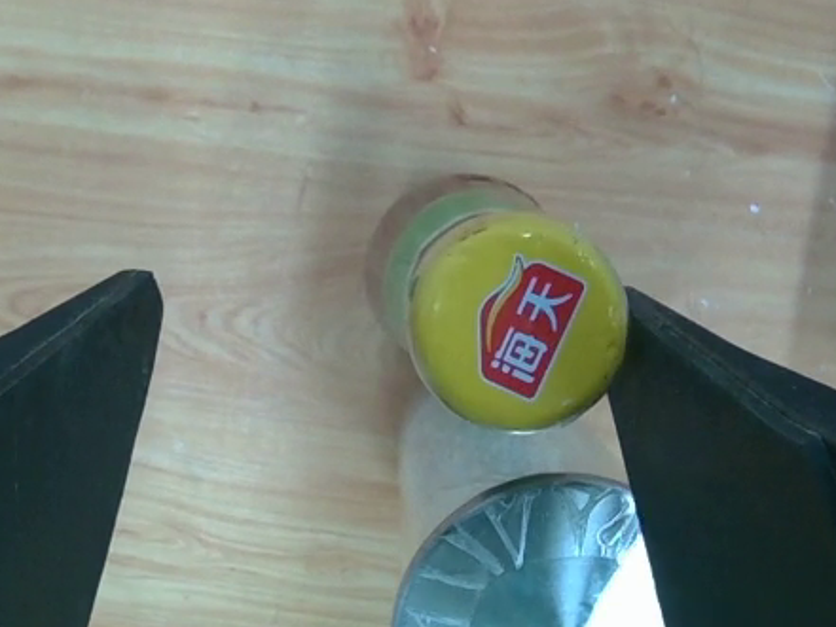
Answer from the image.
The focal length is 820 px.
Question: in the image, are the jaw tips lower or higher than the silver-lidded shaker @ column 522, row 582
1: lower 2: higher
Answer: 2: higher

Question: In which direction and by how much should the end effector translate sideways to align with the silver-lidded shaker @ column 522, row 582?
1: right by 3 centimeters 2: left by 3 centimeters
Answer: 1: right by 3 centimeters

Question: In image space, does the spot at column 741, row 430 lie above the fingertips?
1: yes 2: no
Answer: 2: no

